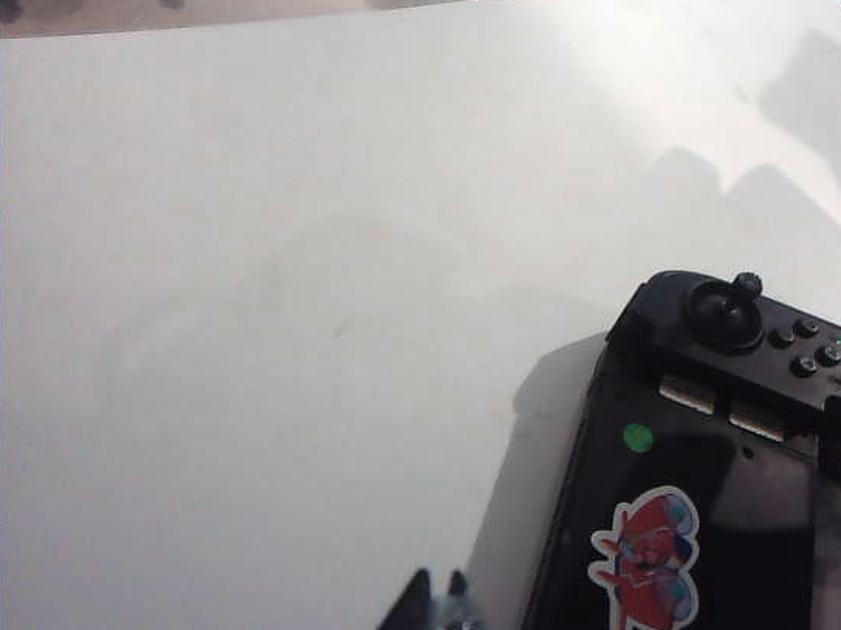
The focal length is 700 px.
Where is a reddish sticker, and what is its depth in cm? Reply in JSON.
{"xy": [648, 547], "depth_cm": 21.3}
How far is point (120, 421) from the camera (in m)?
0.220
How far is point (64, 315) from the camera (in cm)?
23.4
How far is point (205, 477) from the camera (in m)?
0.218
